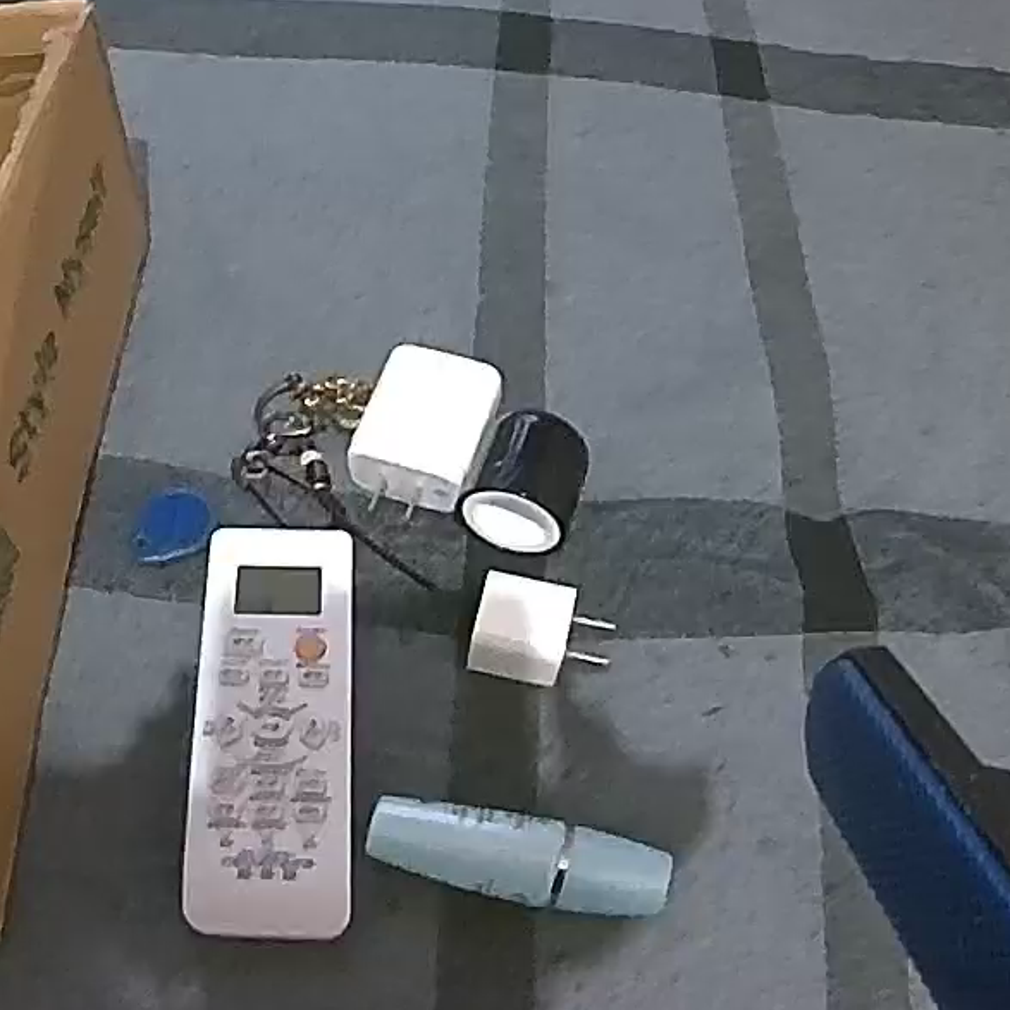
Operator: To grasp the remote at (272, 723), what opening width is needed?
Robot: 48 mm
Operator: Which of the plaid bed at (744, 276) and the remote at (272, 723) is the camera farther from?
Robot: The plaid bed is more distant.
